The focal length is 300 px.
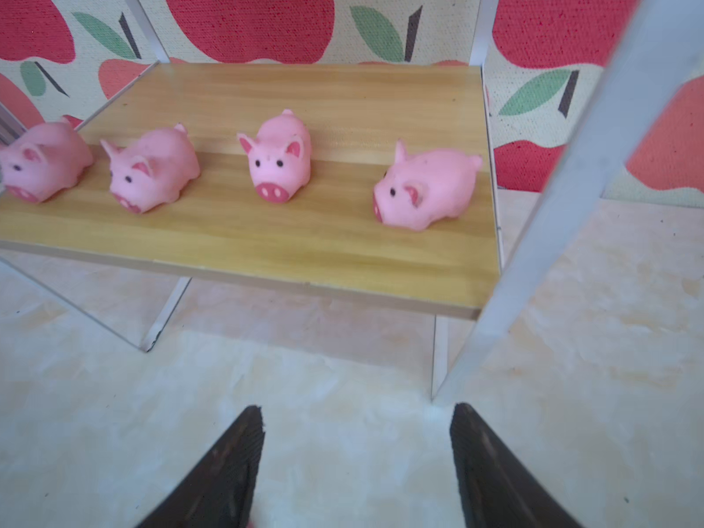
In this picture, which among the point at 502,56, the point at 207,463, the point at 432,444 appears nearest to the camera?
the point at 207,463

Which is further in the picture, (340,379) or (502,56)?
(502,56)

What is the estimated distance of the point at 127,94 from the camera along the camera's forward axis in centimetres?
24.4

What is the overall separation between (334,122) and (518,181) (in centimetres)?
30.2

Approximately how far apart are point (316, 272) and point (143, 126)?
0.606 feet

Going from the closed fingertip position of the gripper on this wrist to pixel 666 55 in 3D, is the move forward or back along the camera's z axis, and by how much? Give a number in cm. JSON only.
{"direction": "back", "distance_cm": 5.4}

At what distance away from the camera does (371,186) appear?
6.26 inches

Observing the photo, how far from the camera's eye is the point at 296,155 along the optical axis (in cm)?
14.5

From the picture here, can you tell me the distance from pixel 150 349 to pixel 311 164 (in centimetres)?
25.3

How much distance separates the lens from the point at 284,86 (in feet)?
0.750

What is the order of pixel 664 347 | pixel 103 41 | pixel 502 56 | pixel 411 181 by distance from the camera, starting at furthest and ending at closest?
pixel 103 41, pixel 502 56, pixel 664 347, pixel 411 181

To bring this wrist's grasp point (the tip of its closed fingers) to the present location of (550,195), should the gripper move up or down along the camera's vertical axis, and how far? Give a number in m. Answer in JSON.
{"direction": "up", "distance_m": 0.061}

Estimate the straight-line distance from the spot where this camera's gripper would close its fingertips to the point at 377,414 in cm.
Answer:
17.0

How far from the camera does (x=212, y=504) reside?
0.216 ft

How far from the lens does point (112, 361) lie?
295 millimetres

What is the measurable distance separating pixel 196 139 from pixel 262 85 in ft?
0.239

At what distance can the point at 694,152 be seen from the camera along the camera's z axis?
31.2 cm

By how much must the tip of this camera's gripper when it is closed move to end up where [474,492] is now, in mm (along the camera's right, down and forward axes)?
(33, 11, -15)

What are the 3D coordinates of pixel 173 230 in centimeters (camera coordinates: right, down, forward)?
(-9.3, -1.7, 15.4)

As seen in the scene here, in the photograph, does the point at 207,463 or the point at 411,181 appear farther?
the point at 411,181

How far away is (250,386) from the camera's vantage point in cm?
27.1

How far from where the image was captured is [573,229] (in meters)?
0.071

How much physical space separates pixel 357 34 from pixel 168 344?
1.165ft

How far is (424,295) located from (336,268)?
1.56 inches

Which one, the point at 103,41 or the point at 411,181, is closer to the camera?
the point at 411,181

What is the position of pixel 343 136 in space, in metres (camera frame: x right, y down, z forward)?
(-0.005, -0.077, 0.186)

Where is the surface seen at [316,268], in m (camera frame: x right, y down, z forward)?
(-0.016, 0.001, 0.135)
